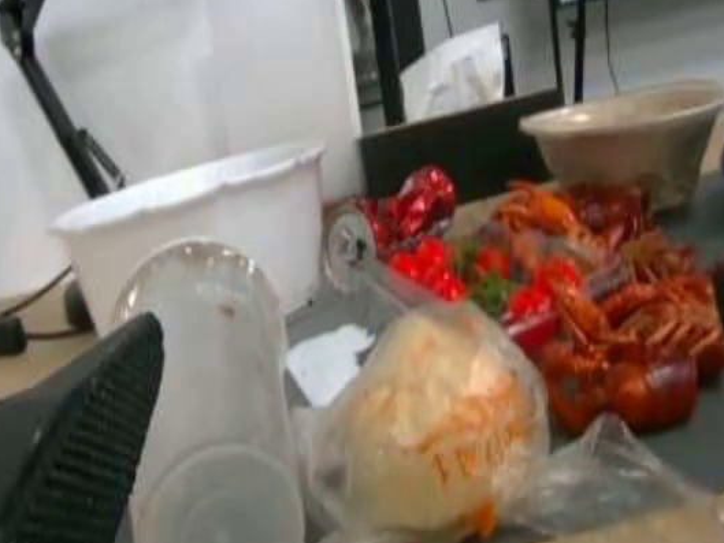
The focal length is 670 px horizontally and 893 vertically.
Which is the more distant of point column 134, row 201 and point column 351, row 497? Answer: point column 134, row 201
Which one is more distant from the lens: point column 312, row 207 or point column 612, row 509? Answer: point column 312, row 207
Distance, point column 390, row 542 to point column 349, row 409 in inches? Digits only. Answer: 1.5
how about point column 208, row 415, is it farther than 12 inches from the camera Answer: No
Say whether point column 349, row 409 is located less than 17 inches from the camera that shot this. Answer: Yes
